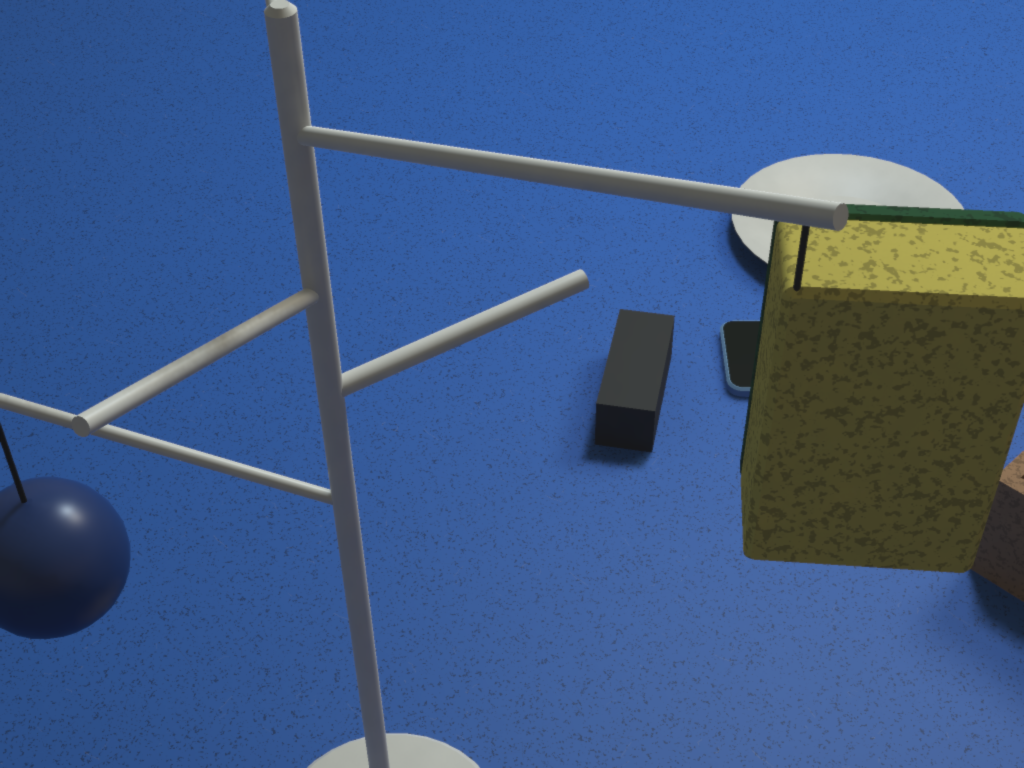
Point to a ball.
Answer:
(59,558)

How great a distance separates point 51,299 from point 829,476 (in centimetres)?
80.4

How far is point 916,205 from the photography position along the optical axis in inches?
43.56

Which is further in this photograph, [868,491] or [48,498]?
[48,498]

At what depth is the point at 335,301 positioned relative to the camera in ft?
3.42

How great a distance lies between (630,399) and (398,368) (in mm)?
405

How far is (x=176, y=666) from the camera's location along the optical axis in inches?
31.52

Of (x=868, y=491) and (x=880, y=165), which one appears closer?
(x=868, y=491)

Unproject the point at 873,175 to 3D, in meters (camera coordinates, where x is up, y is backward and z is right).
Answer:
(0.164, -1.133, 0.285)

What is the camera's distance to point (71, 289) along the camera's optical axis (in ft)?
3.47

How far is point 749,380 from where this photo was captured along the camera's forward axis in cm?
96.1

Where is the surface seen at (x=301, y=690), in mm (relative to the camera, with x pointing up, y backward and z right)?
(-168, -787, -115)

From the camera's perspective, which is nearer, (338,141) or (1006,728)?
(338,141)

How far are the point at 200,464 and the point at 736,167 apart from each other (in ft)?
2.37

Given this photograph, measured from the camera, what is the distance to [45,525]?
56.6 centimetres

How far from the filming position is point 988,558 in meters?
0.83

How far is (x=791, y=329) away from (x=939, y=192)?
2.707 ft

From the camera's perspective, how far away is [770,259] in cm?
36.3
